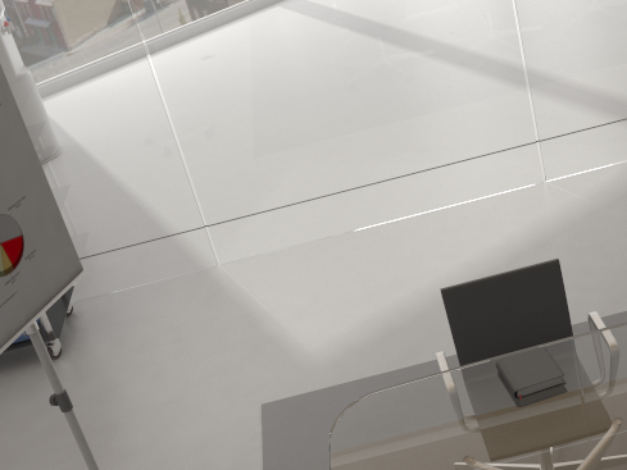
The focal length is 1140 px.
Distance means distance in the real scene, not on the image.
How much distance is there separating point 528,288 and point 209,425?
1747mm

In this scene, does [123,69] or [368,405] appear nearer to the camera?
[368,405]

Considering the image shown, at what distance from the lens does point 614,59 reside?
19.7 ft

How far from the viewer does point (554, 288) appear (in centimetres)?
387

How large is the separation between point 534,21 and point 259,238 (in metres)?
1.89

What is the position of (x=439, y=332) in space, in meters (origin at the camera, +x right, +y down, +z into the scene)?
(0.58, 0.45, 5.17)

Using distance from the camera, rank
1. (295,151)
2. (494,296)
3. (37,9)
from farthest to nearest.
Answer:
(295,151)
(37,9)
(494,296)

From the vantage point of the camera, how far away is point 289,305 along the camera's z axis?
227 inches

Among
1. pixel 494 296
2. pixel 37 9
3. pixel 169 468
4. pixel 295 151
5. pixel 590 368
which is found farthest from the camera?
pixel 295 151

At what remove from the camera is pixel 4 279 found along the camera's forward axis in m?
3.82

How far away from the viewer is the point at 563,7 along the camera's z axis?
5881 mm

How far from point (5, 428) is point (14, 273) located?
178 cm

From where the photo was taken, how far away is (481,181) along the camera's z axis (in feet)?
20.6

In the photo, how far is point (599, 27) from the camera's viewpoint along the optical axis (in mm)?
5936

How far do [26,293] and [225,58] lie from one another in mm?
2338

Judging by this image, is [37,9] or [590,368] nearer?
[590,368]

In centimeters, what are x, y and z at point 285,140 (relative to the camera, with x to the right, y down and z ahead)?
(-15, -50, 611)

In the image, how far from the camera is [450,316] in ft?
12.8

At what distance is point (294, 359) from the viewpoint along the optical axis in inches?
208

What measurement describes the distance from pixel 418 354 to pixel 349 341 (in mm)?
396

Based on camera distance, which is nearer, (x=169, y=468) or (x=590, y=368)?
(x=590, y=368)

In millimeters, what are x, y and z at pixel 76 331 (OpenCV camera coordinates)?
(-1257, 514, 6124)

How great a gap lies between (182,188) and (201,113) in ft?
1.44
